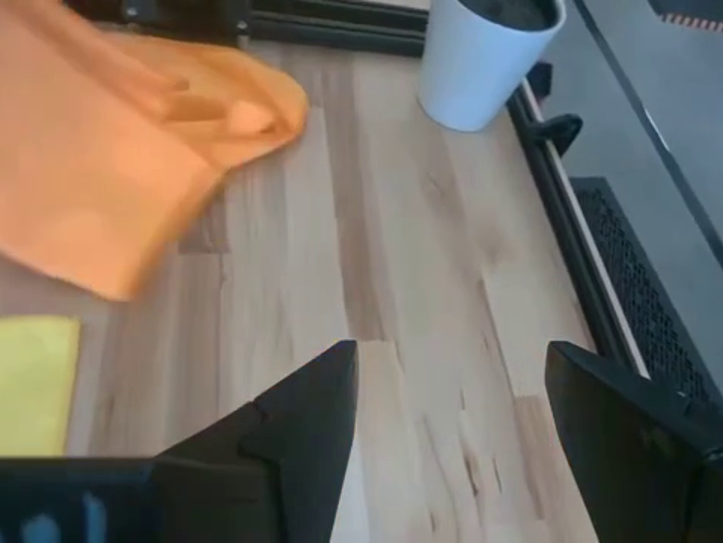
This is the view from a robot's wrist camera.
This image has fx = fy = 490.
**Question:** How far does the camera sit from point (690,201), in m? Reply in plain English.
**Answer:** About 1.880m.

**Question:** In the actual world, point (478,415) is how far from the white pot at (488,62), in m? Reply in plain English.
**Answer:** Roughly 0.326m in a straight line.

